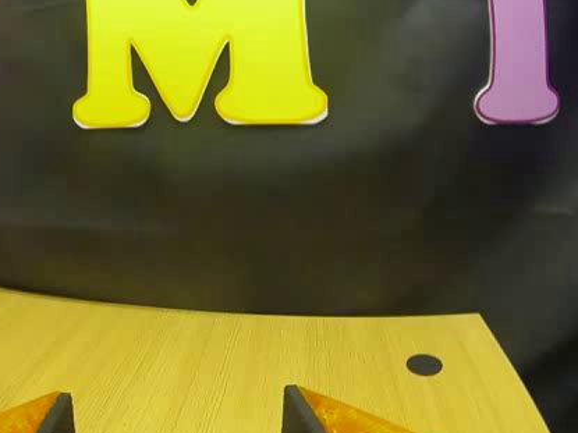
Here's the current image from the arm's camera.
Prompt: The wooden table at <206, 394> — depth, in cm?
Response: 54.1 centimeters

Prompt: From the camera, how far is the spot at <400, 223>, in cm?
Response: 65.3 centimeters

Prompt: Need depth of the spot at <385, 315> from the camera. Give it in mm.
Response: 750 millimeters

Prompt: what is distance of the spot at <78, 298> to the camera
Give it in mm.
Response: 722 millimeters

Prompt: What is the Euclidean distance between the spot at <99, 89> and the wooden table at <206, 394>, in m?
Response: 0.500 meters

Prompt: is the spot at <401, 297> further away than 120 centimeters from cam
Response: No

